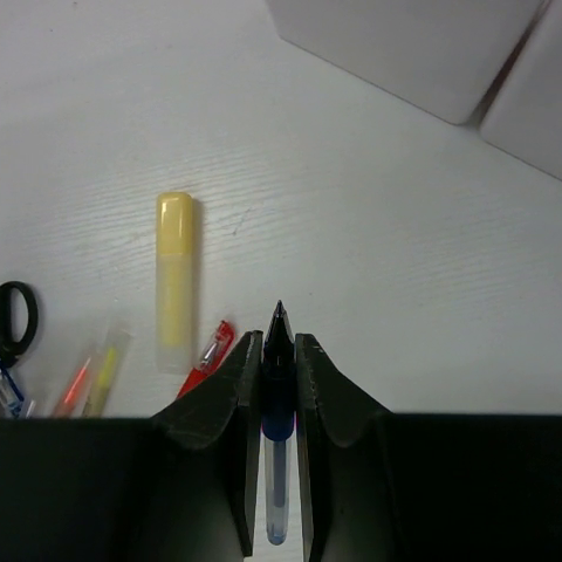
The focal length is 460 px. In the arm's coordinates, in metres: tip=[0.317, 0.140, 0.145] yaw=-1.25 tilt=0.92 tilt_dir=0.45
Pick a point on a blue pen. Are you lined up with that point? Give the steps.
Blue pen: pixel (278, 365)
Going straight down, the gripper lands at: (278, 343)
Error right in the image ≈ 0.004 m
Error up in the image ≈ -0.004 m
Image right, in the arm's axes = (cos(yaw), sin(yaw)) = (cos(-1.25), sin(-1.25)) = (0.315, -0.949)
Image up, in the arm's axes = (-sin(yaw), cos(yaw)) = (0.949, 0.315)
Move = error right × image right + error up × image up = 0.004 × (0.315, -0.949) + (-0.004) × (0.949, 0.315) = (-0.003, -0.005) m
Goal = tip + move = (0.317, 0.140) + (-0.003, -0.005) = (0.314, 0.135) m
Length of the move = √((-0.003)² + (-0.005)²) = 0.006 m
Lined up (within 0.02 m)? 0.006 < 0.02, so yes
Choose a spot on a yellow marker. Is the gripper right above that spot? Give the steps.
Yellow marker: pixel (173, 295)
Going straight down, the gripper lands at: (278, 343)
Error right in the image ≈ -0.093 m
Error up in the image ≈ 0.019 m
Image right, in the arm's axes = (cos(yaw), sin(yaw)) = (cos(-1.25), sin(-1.25)) = (0.315, -0.949)
Image up, in the arm's axes = (-sin(yaw), cos(yaw)) = (0.949, 0.315)
Move = error right × image right + error up × image up = -0.093 × (0.315, -0.949) + 0.019 × (0.949, 0.315) = (-0.011, 0.094) m
Goal = tip + move = (0.317, 0.140) + (-0.011, 0.094) = (0.306, 0.234) m
Length of the move = √((-0.011)² + 0.094²) = 0.095 m
Lined up (within 0.02 m)? 0.095 ≥ 0.02, so no
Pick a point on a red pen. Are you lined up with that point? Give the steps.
Red pen: pixel (224, 336)
Going straight down, the gripper lands at: (278, 343)
Error right in the image ≈ -0.063 m
Error up in the image ≈ -0.008 m
Image right, in the arm's axes = (cos(yaw), sin(yaw)) = (cos(-1.25), sin(-1.25)) = (0.315, -0.949)
Image up, in the arm's axes = (-sin(yaw), cos(yaw)) = (0.949, 0.315)
Move = error right × image right + error up × image up = -0.063 × (0.315, -0.949) + (-0.008) × (0.949, 0.315) = (-0.027, 0.057) m
Goal = tip + move = (0.317, 0.140) + (-0.027, 0.057) = (0.290, 0.197) m
Length of the move = √((-0.027)² + 0.057²) = 0.063 m
Lined up (within 0.02 m)? 0.063 ≥ 0.02, so no
